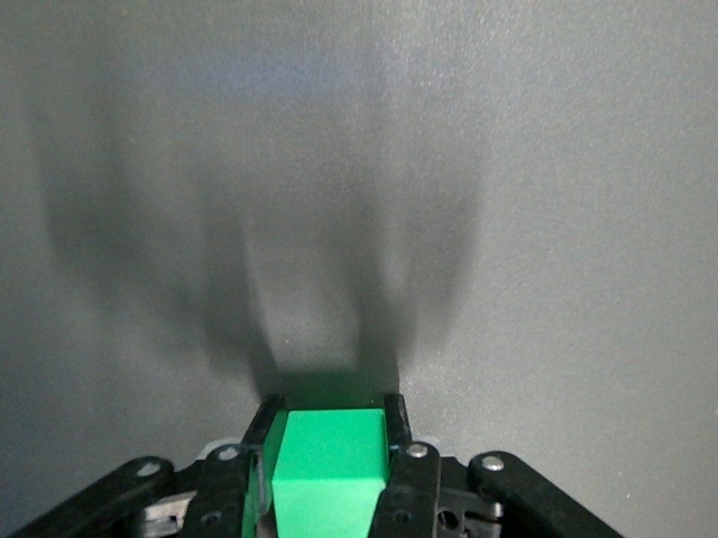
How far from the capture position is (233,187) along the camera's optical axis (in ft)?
0.445

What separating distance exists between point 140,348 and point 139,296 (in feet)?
0.064

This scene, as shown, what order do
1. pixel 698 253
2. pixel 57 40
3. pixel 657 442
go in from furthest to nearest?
pixel 657 442, pixel 698 253, pixel 57 40

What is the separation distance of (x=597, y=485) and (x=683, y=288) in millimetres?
85

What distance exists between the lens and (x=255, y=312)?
148 mm

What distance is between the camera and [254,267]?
143 millimetres

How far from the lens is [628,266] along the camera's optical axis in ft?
0.475

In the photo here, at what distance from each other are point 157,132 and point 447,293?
10.4 cm

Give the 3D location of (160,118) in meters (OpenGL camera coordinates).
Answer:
(-0.060, 0.047, -0.129)

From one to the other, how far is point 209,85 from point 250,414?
0.112 metres

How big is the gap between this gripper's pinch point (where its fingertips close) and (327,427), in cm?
2.5

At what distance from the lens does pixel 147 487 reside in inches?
4.04

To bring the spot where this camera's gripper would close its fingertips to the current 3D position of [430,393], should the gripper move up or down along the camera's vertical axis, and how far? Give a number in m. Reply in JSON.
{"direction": "up", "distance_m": 0.018}

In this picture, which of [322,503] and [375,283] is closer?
[322,503]

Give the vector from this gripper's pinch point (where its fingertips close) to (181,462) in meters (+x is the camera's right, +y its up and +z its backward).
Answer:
(-0.059, -0.010, -0.002)

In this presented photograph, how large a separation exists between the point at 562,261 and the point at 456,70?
7.0 cm

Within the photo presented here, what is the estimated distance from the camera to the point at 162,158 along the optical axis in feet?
0.435

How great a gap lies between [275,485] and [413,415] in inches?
2.31

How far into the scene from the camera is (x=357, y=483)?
0.122m

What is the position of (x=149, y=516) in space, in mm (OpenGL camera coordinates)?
(-51, -58, -104)

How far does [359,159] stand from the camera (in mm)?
134

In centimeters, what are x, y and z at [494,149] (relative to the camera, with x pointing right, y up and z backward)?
(4.0, 3.8, -13.3)

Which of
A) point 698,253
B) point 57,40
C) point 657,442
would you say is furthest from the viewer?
point 657,442

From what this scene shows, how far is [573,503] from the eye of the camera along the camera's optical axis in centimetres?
9.4

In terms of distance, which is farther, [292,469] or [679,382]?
[679,382]

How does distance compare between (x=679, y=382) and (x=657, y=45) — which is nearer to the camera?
(x=657, y=45)

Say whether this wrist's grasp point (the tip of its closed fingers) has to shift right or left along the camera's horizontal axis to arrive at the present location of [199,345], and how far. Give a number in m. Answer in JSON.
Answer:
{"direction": "left", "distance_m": 0.047}
